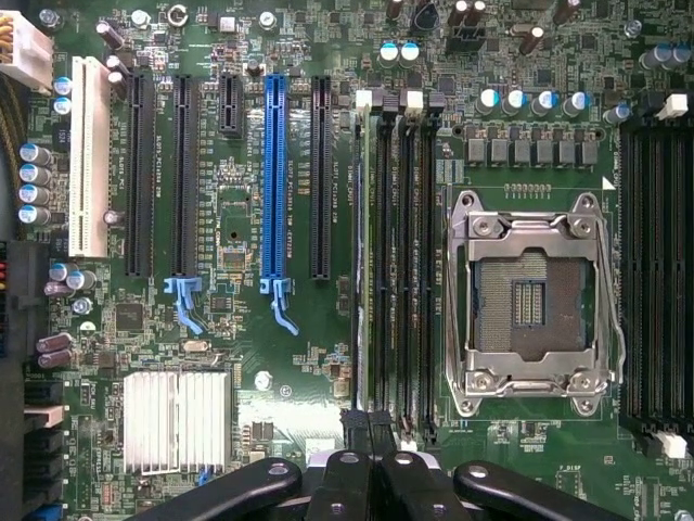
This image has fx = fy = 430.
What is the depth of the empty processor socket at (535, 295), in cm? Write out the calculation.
Real span ≈ 8.3 cm
Edge pixels: (535, 212), (535, 396)
Span in the image = 396 − 212 = 184 px
Depth = focal length × real span / span in the image = 430 × 8.3 / 184 = 19.4 cm
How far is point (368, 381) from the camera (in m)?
0.190
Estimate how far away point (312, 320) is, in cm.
19.5
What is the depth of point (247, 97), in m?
0.197
